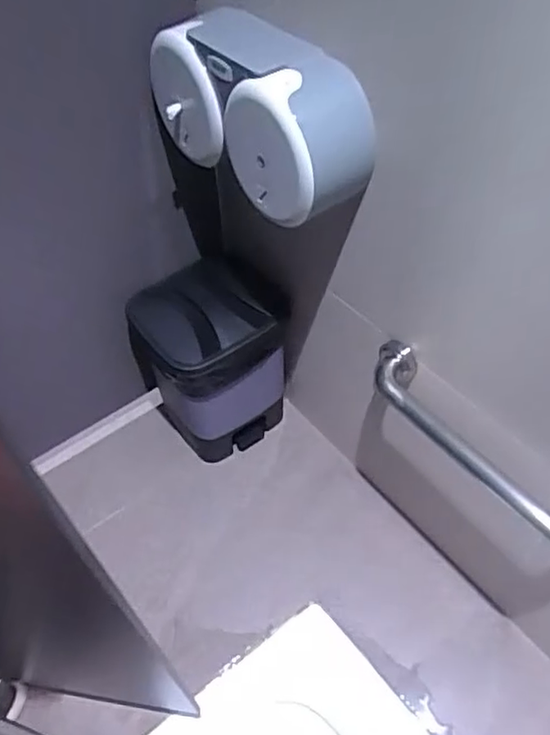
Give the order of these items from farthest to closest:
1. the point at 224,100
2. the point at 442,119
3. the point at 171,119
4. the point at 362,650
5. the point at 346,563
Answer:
the point at 346,563 > the point at 362,650 > the point at 171,119 > the point at 224,100 > the point at 442,119

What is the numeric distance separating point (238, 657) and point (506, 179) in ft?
2.854

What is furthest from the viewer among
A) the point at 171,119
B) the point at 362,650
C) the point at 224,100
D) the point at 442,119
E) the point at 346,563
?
the point at 346,563

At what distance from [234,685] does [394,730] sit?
0.282 meters

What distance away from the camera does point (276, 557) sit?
46.93 inches

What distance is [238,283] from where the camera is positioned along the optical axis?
1223mm

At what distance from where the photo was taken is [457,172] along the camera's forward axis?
80.1 cm

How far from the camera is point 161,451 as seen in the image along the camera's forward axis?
1355 millimetres

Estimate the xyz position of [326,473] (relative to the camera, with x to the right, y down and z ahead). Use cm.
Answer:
(11.0, 22.9, 130.2)

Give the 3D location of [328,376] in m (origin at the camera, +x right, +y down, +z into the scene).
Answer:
(0.121, 0.023, 1.408)

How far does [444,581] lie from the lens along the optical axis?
3.731 feet

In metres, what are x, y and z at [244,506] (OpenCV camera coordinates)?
(-0.066, 0.296, 1.268)

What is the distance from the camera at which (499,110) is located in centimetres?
71.1

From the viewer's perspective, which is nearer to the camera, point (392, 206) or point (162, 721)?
point (392, 206)

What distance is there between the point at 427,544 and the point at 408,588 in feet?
0.324

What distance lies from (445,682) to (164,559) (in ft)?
1.859

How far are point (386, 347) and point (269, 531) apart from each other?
491 millimetres

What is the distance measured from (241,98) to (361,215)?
0.229m

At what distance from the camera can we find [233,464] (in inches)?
52.21

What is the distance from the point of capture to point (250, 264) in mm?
1244

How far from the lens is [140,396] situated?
139.0 centimetres

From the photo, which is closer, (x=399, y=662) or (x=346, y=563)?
(x=399, y=662)

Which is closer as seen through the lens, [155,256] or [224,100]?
[224,100]
